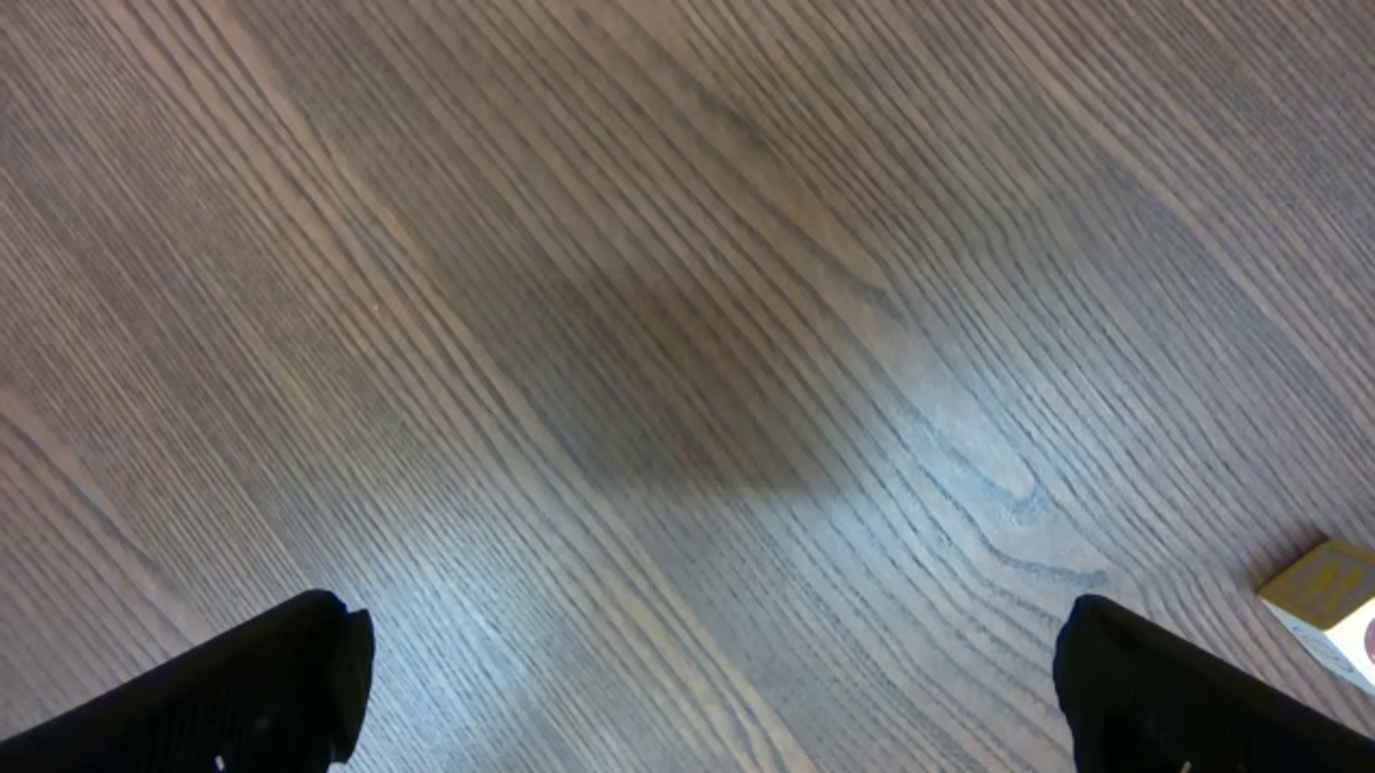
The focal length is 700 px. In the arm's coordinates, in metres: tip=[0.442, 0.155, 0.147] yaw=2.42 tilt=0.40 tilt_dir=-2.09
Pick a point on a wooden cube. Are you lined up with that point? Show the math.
Wooden cube: pixel (1320, 593)
Going straight down, the gripper lands at: (726, 459)
Error right in the image ≈ 0.182 m
Error up in the image ≈ -0.034 m
Image right, in the arm's axes = (cos(yaw), sin(yaw)) = (cos(2.42), sin(2.42)) = (-0.751, 0.661)
Image up, in the arm's axes = (-sin(yaw), cos(yaw)) = (-0.661, -0.751)
Move = error right · image right + error up · image up = 0.182 · (-0.751, 0.661) + (-0.034) · (-0.661, -0.751) = (-0.114, 0.146) m
New position = tip + move = (0.442, 0.155) + (-0.114, 0.146) = (0.328, 0.301) m
Distance to move = √((-0.114)² + 0.146²) = 0.185 m
Lined up (within 0.02 m)? 0.185 ≥ 0.02, so no
